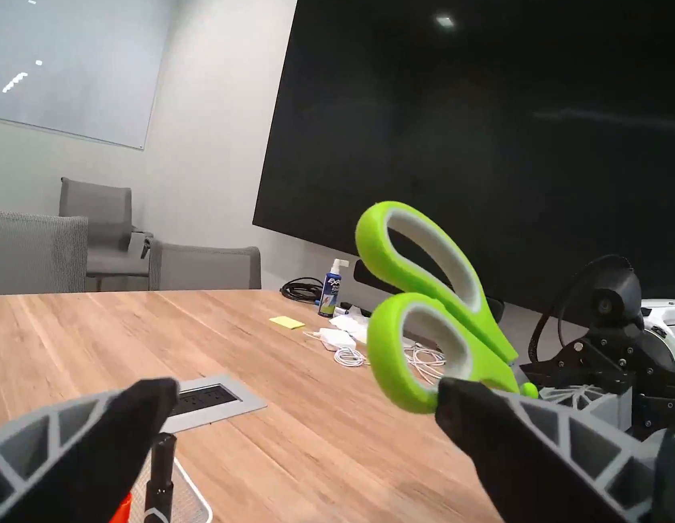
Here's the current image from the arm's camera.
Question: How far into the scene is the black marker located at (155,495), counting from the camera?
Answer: I'd estimate 0.220 m.

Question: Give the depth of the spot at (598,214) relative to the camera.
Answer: It's about 0.882 m away.

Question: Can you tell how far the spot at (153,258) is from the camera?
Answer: It's 1.104 m away.

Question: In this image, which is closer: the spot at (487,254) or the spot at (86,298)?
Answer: The spot at (86,298), I think.

